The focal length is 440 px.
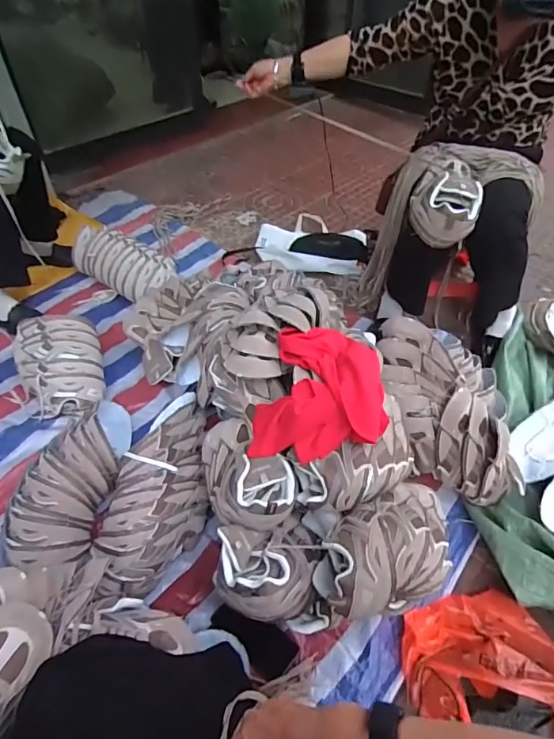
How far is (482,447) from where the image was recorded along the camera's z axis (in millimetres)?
893

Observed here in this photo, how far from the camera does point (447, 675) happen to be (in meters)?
0.747

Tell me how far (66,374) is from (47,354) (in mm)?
105

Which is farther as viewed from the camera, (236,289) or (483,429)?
(236,289)

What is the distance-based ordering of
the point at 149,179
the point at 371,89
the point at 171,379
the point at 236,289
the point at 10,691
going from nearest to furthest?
the point at 10,691 < the point at 236,289 < the point at 171,379 < the point at 149,179 < the point at 371,89

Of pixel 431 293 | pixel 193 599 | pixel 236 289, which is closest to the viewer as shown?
pixel 193 599

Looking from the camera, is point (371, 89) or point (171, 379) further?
point (371, 89)

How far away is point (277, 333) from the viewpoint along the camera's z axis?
0.849 meters

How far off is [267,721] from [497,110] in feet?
3.934

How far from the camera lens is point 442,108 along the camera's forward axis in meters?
1.091

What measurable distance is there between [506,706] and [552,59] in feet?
3.977

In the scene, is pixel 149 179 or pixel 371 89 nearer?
pixel 149 179

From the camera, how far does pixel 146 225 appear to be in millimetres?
1674

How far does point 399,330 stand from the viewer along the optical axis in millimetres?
901

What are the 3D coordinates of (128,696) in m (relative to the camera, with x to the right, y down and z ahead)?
(-0.216, 0.476, 0.645)

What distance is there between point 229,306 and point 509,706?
2.882ft

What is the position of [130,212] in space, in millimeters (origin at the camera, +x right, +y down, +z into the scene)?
(-598, -640, 1808)

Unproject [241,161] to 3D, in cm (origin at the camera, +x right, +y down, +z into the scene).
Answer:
(-17.1, -101.5, 215.9)

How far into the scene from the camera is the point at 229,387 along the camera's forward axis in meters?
0.878

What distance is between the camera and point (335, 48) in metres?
1.090

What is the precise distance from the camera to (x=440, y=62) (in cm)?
102.9

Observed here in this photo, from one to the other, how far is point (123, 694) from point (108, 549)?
0.214m

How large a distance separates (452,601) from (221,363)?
626mm
